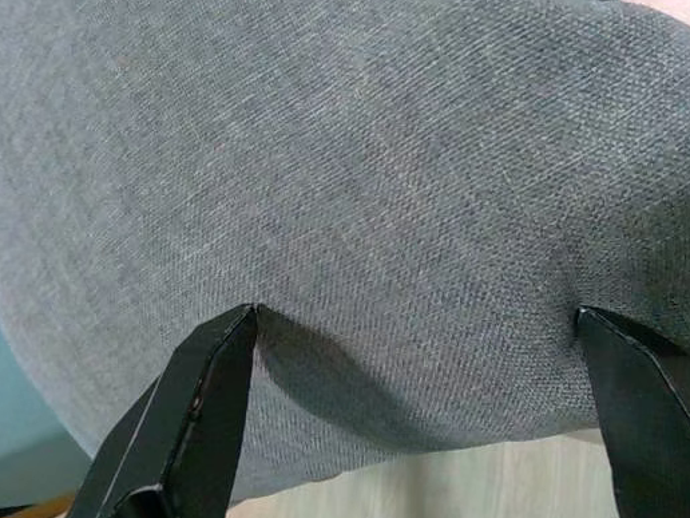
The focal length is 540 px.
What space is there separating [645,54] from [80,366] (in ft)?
0.494

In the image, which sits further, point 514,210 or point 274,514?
point 274,514

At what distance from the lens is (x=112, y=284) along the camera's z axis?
0.435ft

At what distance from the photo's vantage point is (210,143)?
11.3 cm

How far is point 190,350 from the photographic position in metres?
0.090

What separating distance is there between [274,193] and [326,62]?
2.7 cm

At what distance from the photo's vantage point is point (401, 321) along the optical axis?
0.100 m

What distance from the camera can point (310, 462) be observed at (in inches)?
5.17

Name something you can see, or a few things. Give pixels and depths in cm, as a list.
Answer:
- grey fabric (401, 138): 9.5 cm

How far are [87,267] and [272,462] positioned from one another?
65 millimetres

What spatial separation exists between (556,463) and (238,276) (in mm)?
551

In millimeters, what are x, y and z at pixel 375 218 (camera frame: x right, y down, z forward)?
(6, -7, 99)

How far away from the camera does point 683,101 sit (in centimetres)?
8.2

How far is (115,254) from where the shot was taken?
0.128 m

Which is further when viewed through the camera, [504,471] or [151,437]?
[504,471]

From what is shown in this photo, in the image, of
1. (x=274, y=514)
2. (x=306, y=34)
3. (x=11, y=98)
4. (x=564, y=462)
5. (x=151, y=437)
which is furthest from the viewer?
(x=274, y=514)

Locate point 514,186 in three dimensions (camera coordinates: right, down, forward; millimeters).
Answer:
(28, -12, 89)

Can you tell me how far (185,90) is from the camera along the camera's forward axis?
113 mm
